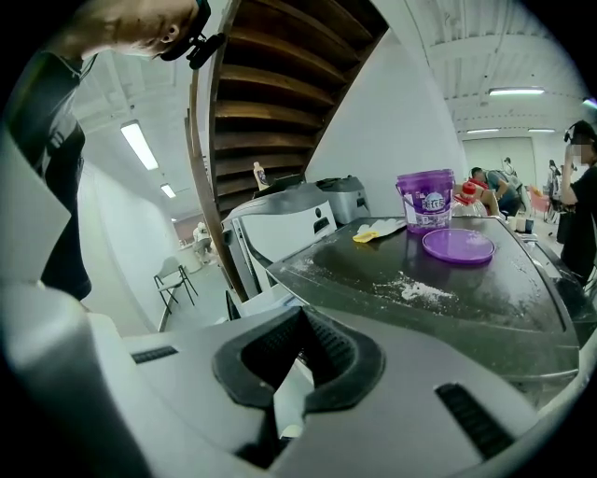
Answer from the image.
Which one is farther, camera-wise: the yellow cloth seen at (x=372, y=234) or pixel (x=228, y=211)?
Pixel (x=228, y=211).
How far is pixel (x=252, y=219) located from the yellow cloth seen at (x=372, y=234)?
50.6cm.
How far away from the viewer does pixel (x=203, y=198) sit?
129.7cm.
